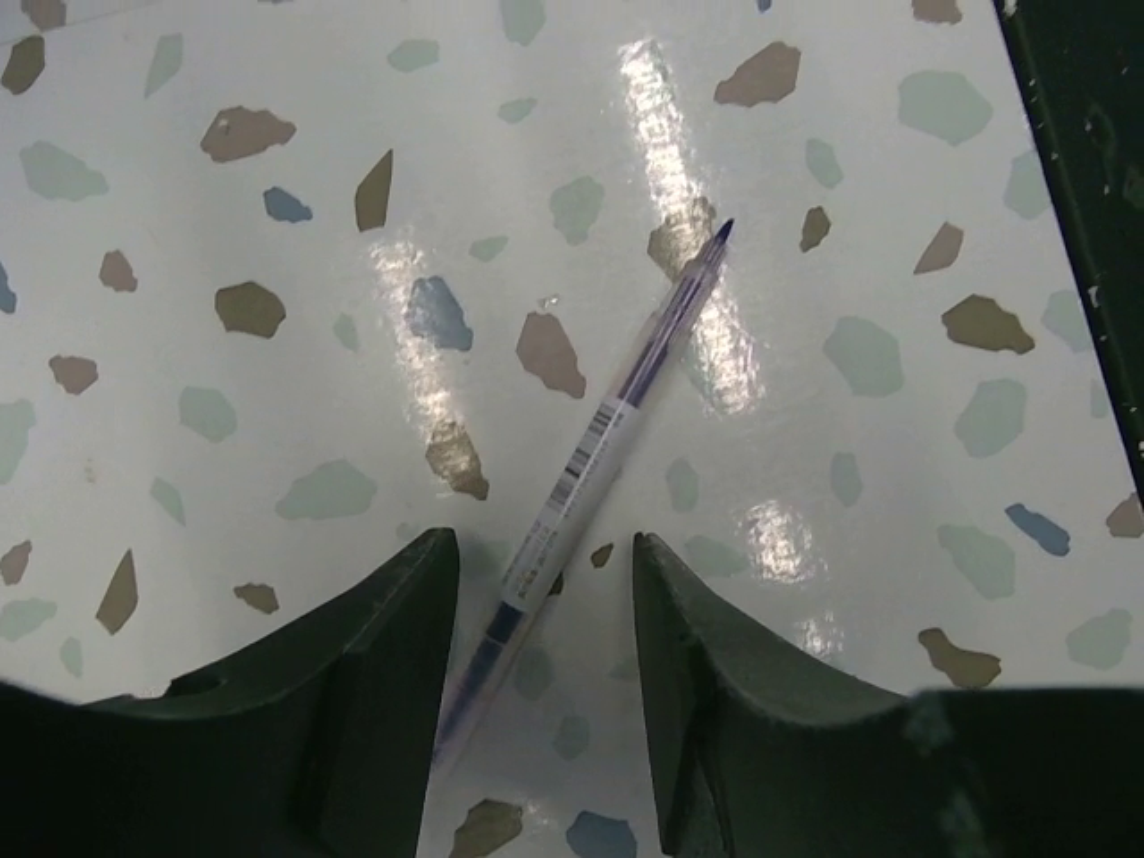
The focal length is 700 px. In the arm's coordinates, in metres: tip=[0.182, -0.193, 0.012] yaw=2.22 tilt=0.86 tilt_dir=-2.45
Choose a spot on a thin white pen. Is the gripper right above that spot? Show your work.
Thin white pen: at (581, 487)
Where the gripper would land: (547, 546)
Offset right in the picture ≈ 0.007 m
Offset up in the picture ≈ 0.013 m
Picture right, in the arm's axes = (cos(yaw), sin(yaw)) = (cos(2.22), sin(2.22)) = (-0.605, 0.797)
Picture up, in the arm's axes = (-sin(yaw), cos(yaw)) = (-0.797, -0.605)
Move = offset right × picture right + offset up × picture up = 0.007 × (-0.605, 0.797) + 0.013 × (-0.797, -0.605) = (-0.015, -0.002) m
Target = tip + move = (0.182, -0.193) + (-0.015, -0.002) = (0.167, -0.195) m
Length of the move = √((-0.015)² + (-0.002)²) = 0.015 m
Lined up (within 0.02 m)? 0.015 < 0.02, so yes
